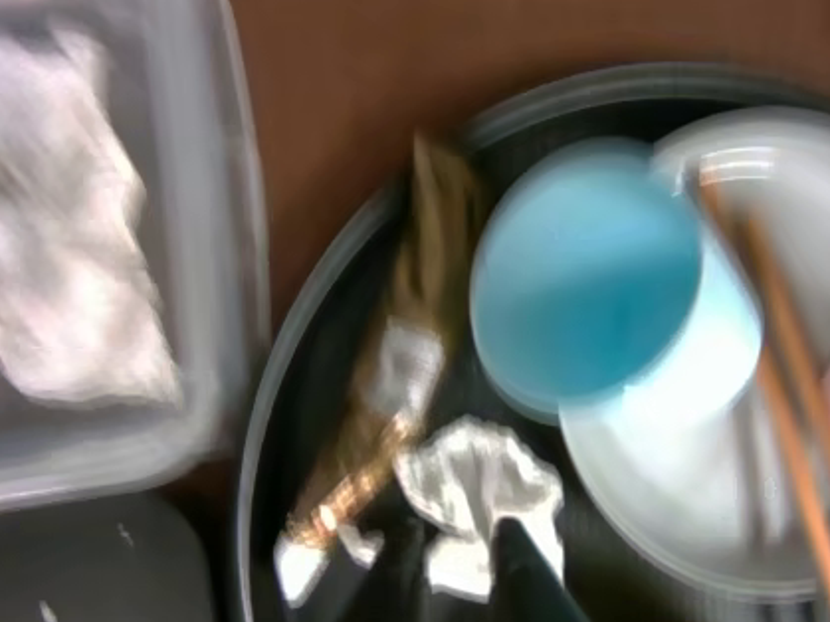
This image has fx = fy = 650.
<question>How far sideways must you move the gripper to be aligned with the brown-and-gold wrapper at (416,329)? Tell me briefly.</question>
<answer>1.6 centimetres left or so.</answer>
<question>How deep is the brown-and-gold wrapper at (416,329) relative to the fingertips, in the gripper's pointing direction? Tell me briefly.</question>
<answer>Around 13.3 centimetres forward.</answer>
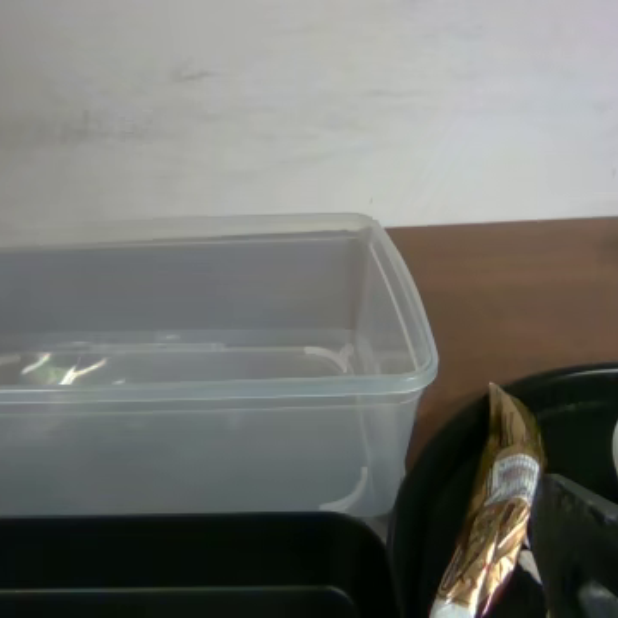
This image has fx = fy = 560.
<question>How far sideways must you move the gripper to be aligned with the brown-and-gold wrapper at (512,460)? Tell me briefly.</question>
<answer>12.7 centimetres right or so.</answer>
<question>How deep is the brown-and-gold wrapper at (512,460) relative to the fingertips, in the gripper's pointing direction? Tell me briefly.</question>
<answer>Around 14.9 centimetres forward.</answer>
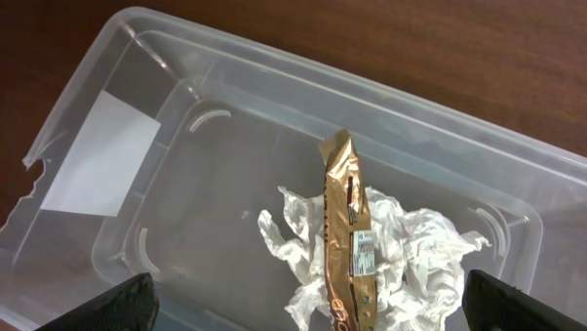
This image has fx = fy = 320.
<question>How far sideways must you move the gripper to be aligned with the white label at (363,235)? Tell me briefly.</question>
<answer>3.5 centimetres right or so.</answer>
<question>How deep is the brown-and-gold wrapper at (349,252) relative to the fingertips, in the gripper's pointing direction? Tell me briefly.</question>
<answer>Around 9.6 centimetres forward.</answer>
